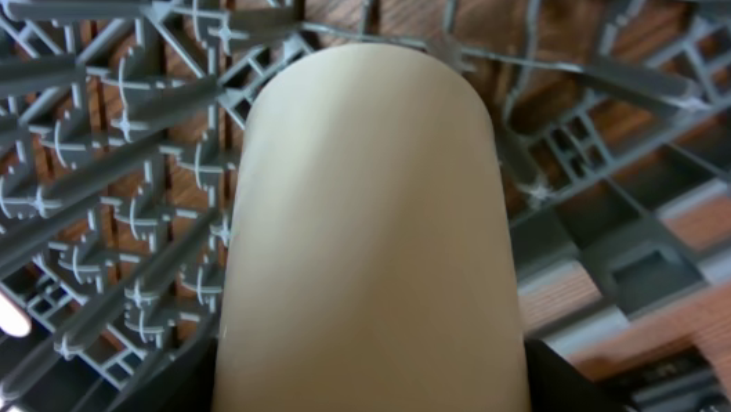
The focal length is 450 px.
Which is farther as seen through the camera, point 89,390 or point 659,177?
point 89,390

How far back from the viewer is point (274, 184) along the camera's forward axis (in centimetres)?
9.0

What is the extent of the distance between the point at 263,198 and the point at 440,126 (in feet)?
0.13

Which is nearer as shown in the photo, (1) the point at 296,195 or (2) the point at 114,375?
(1) the point at 296,195

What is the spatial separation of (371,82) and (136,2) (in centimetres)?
16.9

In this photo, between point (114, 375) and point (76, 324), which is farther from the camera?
point (114, 375)

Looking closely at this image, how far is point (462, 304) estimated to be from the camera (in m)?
0.08

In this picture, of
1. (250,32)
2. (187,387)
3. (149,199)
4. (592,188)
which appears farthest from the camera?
(149,199)

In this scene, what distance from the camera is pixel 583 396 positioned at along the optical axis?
0.225ft

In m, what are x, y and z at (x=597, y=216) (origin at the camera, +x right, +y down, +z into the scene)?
(0.108, 0.005, 0.207)

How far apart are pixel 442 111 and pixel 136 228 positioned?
0.21 metres

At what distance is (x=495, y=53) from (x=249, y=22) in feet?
0.39

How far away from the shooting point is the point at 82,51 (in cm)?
22.8

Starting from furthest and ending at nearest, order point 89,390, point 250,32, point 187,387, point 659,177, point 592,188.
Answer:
point 89,390
point 592,188
point 659,177
point 250,32
point 187,387

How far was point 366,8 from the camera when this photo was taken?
0.21m

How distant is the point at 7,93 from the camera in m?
0.19

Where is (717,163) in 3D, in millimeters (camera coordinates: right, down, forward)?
(148, -18, 185)

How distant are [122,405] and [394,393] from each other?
40mm

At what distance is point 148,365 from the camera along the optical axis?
292 millimetres

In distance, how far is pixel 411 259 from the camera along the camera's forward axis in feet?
0.26

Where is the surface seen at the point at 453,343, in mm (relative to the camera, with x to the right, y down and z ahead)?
(15, 23, 75)

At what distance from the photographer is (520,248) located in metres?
0.22

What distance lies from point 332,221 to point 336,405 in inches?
1.19
